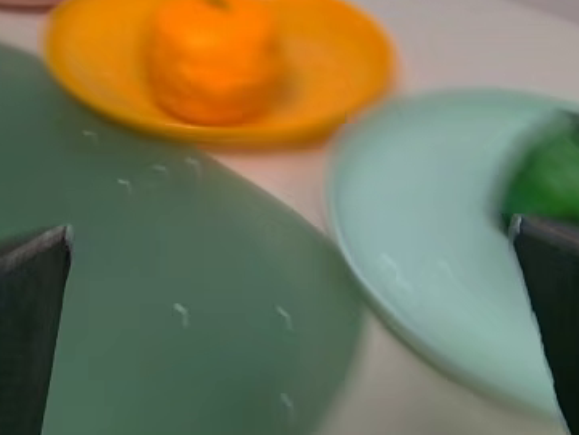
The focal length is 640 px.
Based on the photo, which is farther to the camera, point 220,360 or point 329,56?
point 329,56

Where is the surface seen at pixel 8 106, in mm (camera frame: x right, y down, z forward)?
(-144, -57, 315)

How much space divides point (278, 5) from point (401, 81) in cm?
10.6

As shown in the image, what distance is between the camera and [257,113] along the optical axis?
0.324 meters

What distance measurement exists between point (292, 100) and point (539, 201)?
13.9 cm

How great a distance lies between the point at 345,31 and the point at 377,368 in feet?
0.785

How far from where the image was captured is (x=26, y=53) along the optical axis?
0.358 meters

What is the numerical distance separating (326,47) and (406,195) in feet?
0.456

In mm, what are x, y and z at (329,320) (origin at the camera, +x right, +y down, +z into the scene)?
(15, 37, 237)

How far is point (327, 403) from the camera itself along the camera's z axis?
212mm

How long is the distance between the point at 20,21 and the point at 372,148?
9.69 inches

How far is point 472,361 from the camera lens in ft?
0.743

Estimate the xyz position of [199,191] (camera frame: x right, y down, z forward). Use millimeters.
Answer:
(-40, -12, 283)

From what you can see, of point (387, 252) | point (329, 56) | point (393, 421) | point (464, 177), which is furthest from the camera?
point (329, 56)

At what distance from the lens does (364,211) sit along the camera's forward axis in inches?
10.96

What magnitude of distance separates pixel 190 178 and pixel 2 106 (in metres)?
0.112

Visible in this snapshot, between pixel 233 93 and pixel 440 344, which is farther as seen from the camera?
pixel 233 93

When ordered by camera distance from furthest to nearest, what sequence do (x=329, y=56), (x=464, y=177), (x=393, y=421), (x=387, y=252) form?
(x=329, y=56)
(x=464, y=177)
(x=387, y=252)
(x=393, y=421)

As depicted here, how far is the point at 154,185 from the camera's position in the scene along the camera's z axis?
28.2 cm

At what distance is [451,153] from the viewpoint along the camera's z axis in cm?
31.9

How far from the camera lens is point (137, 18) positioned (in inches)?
15.56

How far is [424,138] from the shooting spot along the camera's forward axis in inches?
12.71

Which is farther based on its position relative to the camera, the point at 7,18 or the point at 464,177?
the point at 7,18
